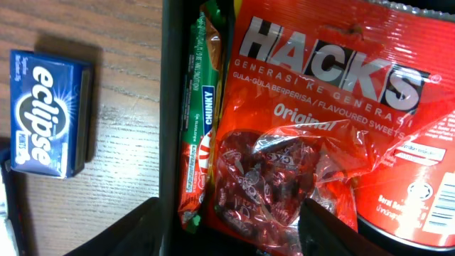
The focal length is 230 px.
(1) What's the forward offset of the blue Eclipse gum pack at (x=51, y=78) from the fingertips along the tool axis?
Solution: Around 2.5in forward.
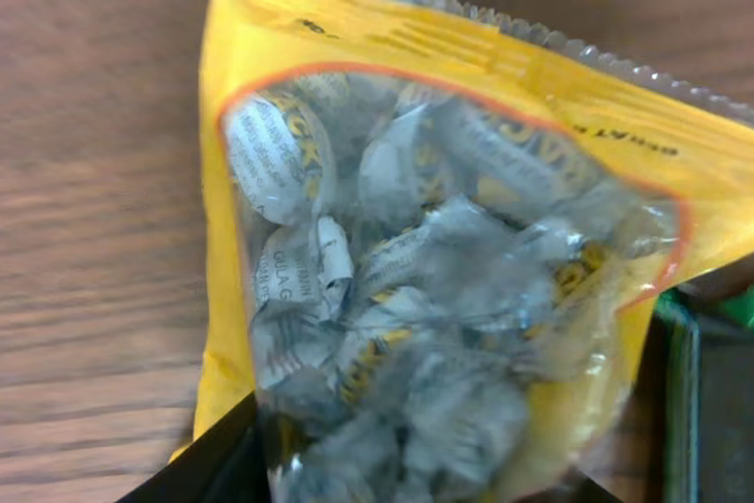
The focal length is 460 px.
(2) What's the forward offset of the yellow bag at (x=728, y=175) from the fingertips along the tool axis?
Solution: Around 1.1in forward.
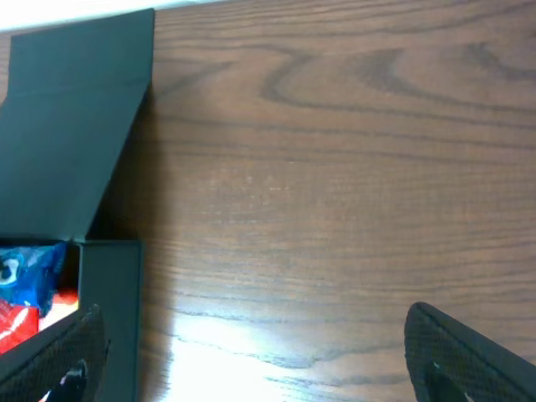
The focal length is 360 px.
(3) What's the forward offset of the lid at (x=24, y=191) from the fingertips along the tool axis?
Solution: Around 9.1in forward.
